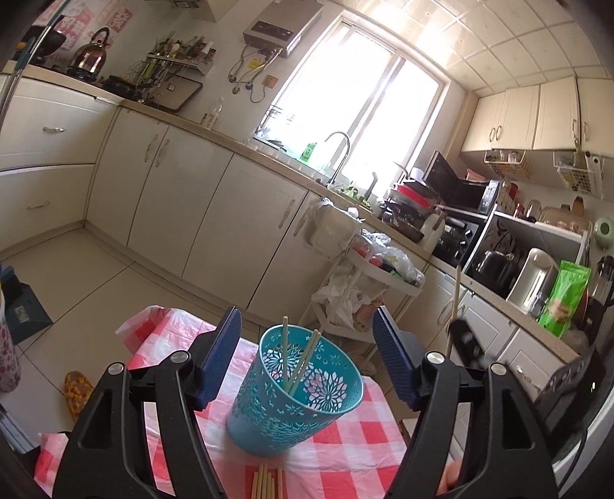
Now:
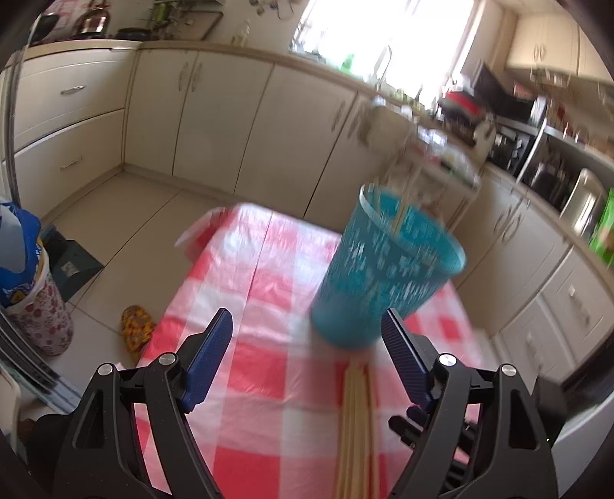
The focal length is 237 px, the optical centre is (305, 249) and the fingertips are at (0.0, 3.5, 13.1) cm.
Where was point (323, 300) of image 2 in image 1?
[234, 416]
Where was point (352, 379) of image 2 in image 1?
[261, 481]
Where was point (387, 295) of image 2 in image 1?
[281, 425]
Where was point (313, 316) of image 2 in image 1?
[227, 426]
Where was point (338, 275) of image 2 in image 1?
[242, 400]
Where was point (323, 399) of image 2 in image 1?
[233, 495]
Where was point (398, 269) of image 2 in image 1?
[285, 411]
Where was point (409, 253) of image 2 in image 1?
[294, 402]
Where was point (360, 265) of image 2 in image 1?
[255, 401]
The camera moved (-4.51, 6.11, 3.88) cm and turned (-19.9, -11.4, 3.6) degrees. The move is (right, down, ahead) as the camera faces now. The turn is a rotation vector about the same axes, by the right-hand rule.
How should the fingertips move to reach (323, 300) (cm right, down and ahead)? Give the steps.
Match in image 1: (234, 416)
Lens distortion: too large to triangulate
Depth by eye ~ 25.9 cm
Right of the camera = (x - centre x) * depth / focal length = (323 - 305) * 25.9 / 237 = 2.0 cm
Down from the camera = (y - centre y) * depth / focal length = (300 - 249) * 25.9 / 237 = 5.6 cm
From the fingertips = (right, down, depth) - fingertips = (2.0, 5.6, 25.9) - (0.0, 3.5, 13.1) = (2.0, 2.1, 12.8) cm
If I closed now, would that point be between the fingertips? no
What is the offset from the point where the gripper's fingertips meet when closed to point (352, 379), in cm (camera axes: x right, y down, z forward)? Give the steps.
Match in image 1: (261, 481)
Lens distortion: too large to triangulate
Depth by eye ~ 23.6 cm
Right of the camera ~ 5.3 cm
Down from the camera ~ 14.9 cm
From the fingertips = (right, down, depth) - fingertips = (5.3, 14.9, 23.6) - (0.0, 3.5, 13.1) = (5.3, 11.4, 10.5) cm
If I closed now, would that point be between the fingertips? no
